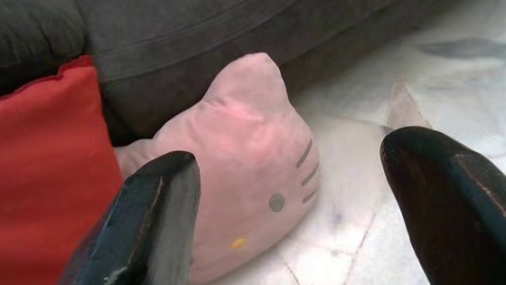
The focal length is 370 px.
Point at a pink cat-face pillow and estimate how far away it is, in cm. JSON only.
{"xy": [238, 166], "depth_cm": 59.5}
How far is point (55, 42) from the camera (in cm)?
44.5
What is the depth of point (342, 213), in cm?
75.0
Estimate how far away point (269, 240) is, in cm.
69.1
